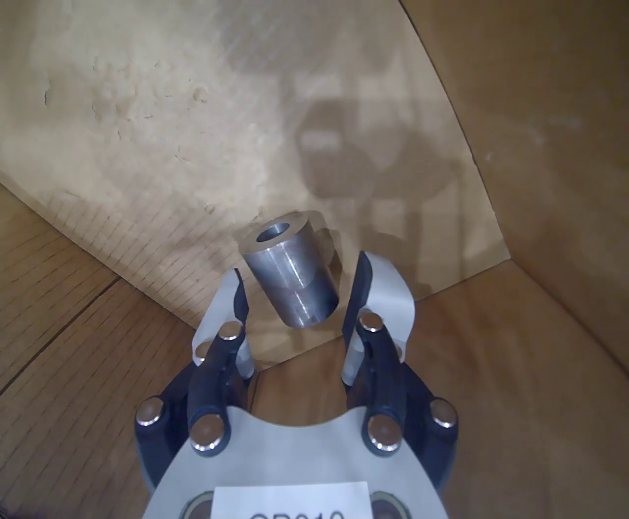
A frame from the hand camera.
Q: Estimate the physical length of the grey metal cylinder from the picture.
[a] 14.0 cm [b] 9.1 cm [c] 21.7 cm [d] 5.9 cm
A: d
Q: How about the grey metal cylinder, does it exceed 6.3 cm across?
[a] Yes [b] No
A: b
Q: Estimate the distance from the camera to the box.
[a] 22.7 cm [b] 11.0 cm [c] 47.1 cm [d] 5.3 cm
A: b
